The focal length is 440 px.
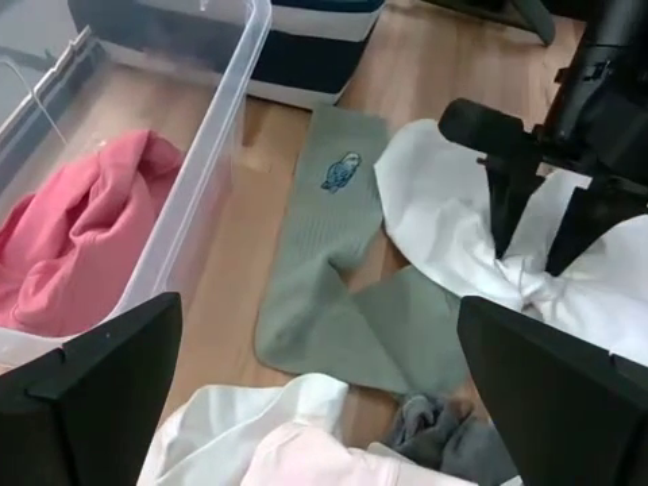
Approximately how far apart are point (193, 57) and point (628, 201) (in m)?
0.354

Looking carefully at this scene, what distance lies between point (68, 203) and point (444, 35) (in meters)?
0.458

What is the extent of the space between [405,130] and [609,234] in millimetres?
200

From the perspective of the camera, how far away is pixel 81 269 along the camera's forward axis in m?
0.251

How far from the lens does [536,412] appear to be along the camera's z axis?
82 mm

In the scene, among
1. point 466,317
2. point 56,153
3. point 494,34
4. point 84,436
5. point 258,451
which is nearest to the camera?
point 84,436

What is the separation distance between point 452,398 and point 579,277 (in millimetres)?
143

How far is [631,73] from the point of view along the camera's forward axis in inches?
11.09

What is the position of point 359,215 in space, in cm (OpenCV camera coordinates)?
(3.0, -2.4, 37.8)

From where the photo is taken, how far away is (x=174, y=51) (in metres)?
0.371

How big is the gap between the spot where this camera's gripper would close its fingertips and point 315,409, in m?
0.197

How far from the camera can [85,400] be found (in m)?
0.062

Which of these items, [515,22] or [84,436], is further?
[515,22]

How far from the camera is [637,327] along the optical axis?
33.1 centimetres

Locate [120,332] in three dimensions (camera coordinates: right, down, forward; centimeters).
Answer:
(-3.8, 1.7, 7.9)

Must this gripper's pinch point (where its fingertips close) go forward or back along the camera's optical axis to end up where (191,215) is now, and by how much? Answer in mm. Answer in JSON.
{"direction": "forward", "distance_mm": 87}

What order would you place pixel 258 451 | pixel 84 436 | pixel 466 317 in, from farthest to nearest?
pixel 258 451 > pixel 466 317 > pixel 84 436

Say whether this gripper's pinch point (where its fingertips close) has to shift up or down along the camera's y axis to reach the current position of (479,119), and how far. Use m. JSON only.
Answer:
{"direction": "up", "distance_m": 0.101}

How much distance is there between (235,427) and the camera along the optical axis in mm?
273

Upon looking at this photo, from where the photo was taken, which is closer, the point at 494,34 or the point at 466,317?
the point at 466,317

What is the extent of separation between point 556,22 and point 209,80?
1.474 feet

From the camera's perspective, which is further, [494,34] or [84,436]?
[494,34]

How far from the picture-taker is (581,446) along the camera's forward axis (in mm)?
72

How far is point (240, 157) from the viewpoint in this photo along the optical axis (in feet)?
1.305

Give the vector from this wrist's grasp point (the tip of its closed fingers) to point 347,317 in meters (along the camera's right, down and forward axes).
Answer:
(0.016, 0.036, 0.218)

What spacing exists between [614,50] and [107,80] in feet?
1.361

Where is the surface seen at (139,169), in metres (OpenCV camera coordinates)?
(-0.130, -0.052, 0.298)
